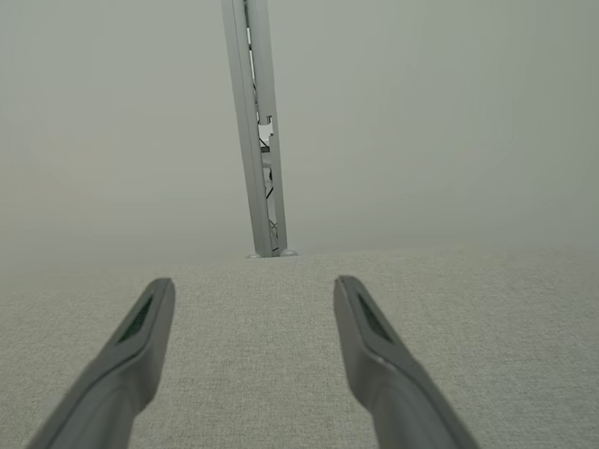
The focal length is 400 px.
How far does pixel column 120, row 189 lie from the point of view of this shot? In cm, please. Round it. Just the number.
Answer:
73
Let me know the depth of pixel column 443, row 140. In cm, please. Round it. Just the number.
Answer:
71
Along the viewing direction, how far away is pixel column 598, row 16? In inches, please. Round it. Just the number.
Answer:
25
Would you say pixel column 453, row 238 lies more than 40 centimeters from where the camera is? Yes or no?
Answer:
yes
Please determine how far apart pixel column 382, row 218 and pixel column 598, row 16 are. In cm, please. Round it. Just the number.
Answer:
44
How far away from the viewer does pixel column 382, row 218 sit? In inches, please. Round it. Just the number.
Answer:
30
